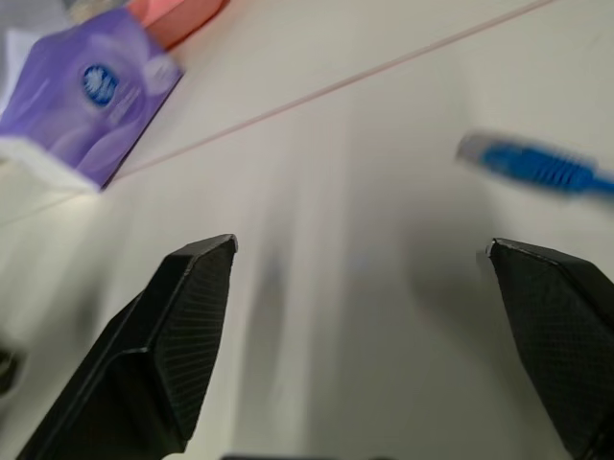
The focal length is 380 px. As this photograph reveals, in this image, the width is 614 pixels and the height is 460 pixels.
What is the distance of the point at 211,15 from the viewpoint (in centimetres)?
34.4

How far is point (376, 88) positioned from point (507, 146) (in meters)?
0.071

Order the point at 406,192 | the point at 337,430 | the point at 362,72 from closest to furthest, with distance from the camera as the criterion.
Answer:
the point at 337,430
the point at 406,192
the point at 362,72

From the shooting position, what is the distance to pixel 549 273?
0.242 ft

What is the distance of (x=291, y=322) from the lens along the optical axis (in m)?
0.127

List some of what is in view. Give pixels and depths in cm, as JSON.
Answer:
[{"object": "blue plug", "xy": [528, 165], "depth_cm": 11.1}]

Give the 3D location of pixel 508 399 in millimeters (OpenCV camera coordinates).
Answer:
(44, 36, 80)

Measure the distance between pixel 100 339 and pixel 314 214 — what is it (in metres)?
0.099

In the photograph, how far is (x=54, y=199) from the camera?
299 millimetres

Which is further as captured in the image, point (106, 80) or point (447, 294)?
point (106, 80)

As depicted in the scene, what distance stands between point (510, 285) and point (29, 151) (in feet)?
0.963

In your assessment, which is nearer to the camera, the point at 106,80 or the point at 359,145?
the point at 359,145

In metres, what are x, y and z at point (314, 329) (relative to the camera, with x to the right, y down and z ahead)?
(0.004, 0.032, 0.122)

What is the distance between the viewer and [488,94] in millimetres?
138

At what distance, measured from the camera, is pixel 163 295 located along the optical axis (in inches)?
2.63

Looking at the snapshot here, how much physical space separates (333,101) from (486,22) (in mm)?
73

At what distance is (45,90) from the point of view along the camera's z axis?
0.250 meters

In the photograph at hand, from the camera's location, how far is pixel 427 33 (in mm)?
174
